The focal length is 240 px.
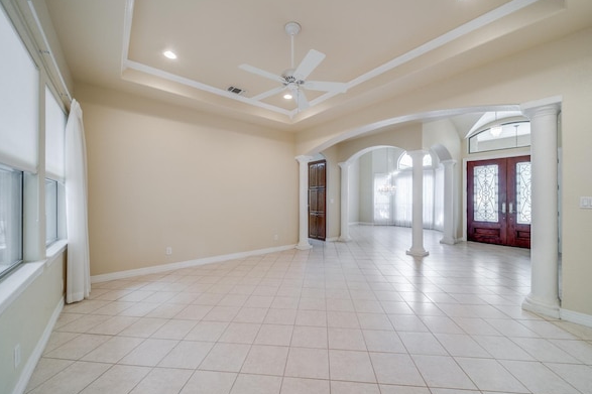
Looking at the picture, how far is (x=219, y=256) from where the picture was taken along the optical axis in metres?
4.80

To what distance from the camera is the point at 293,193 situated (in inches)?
240

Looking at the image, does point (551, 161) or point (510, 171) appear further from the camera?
point (510, 171)

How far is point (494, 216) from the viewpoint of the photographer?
652 cm

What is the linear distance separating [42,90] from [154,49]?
1458mm

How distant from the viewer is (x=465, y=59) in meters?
2.82

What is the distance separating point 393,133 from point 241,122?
375 cm

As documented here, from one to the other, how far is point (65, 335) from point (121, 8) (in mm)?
3078

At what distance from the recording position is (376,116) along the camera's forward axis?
4.08 metres

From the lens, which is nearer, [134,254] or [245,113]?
[134,254]

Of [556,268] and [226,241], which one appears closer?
[556,268]

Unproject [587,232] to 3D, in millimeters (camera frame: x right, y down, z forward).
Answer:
(2916, 356, 2292)

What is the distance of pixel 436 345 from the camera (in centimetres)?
204

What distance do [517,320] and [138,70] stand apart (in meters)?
5.76

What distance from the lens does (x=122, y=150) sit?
3821 millimetres

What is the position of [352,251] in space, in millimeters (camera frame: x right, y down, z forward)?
(1396, 1354, 5788)

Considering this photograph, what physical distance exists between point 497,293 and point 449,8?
139 inches

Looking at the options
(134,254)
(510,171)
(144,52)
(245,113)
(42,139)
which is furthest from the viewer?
(510,171)

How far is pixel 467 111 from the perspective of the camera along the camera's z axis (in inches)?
127

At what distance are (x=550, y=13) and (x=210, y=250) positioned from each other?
5.50 m

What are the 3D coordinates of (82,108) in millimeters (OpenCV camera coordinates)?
(-3112, -1286, 3545)

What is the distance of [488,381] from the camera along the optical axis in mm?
1613

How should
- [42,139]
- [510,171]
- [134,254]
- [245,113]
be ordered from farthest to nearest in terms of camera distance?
[510,171] → [245,113] → [134,254] → [42,139]
